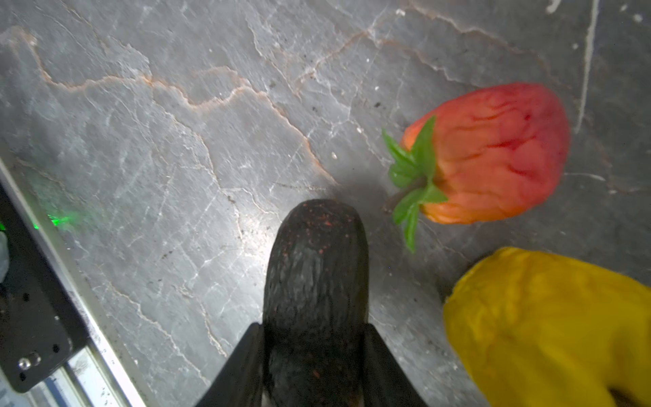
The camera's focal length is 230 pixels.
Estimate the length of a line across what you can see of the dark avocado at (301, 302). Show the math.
Physical size: about 3.6 cm
Endpoints: (263, 302), (367, 304)
Size in pixels = sqrt((367 - 263)^2 + (304 - 302)^2) = 104 px
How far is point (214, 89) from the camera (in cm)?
13.8
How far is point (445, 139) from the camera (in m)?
0.08
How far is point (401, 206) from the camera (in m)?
0.09
